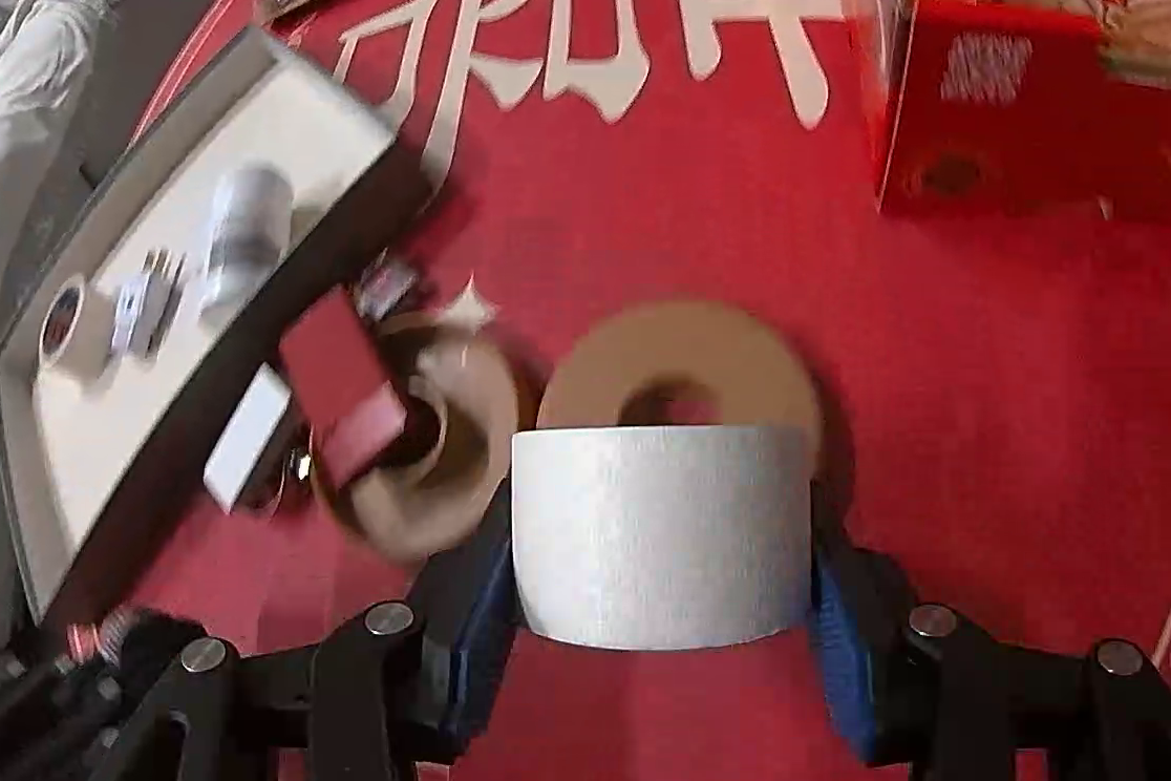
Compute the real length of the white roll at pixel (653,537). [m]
I'd say 0.042 metres.

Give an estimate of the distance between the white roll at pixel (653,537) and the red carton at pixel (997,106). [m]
About 0.153 metres apart.

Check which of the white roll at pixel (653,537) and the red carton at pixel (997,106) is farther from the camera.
The more distant is the red carton.

